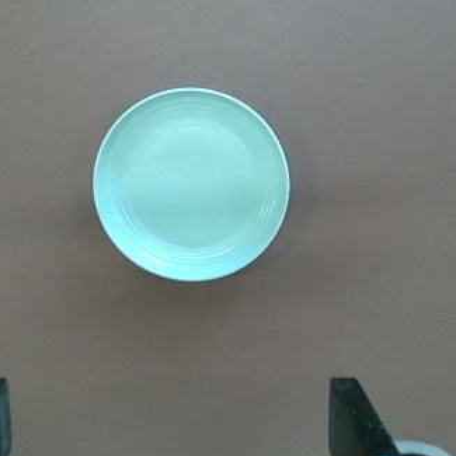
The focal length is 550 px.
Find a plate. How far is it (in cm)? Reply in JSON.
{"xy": [192, 184], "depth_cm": 56.9}
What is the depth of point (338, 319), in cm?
59.4
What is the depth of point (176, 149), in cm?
56.3
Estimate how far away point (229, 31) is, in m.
0.55
